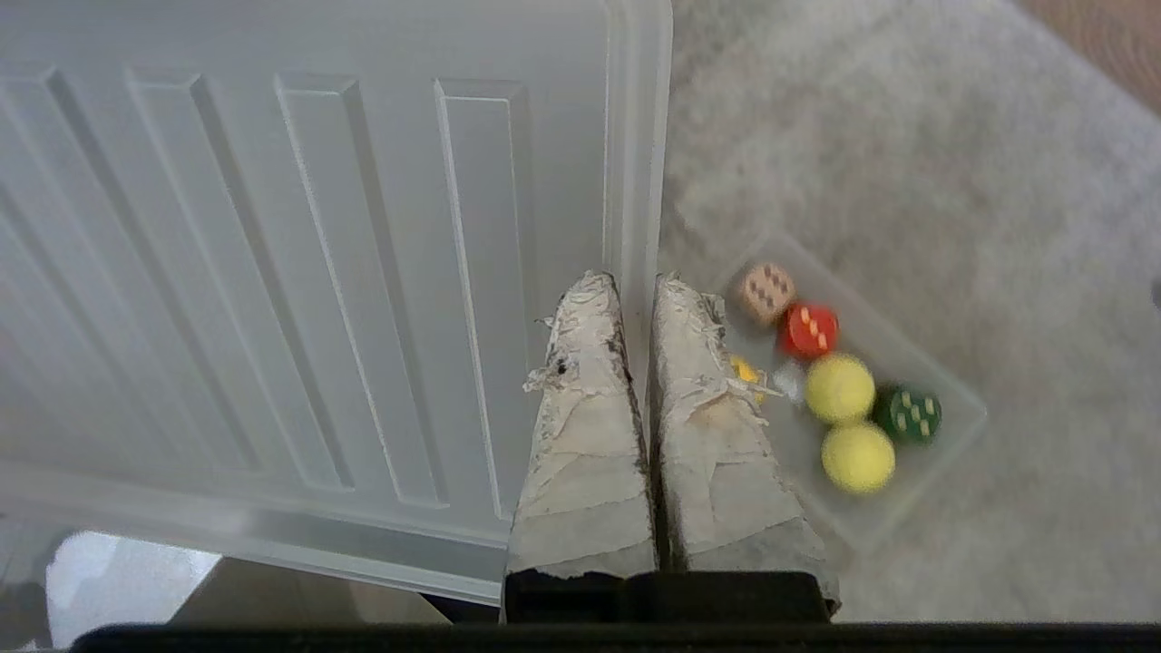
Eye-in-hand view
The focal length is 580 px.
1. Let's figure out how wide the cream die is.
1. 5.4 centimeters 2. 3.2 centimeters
1.
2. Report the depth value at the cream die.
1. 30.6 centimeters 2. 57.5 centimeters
2.
